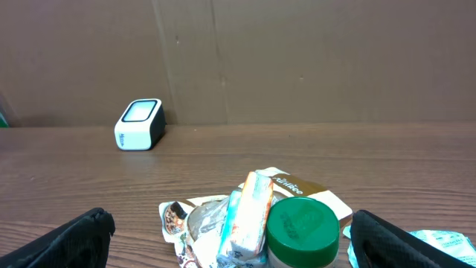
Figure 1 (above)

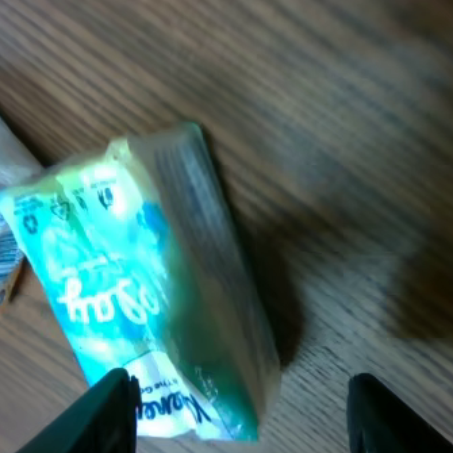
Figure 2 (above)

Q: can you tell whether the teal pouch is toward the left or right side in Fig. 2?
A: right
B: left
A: B
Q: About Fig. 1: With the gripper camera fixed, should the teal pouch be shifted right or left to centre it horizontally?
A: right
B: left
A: B
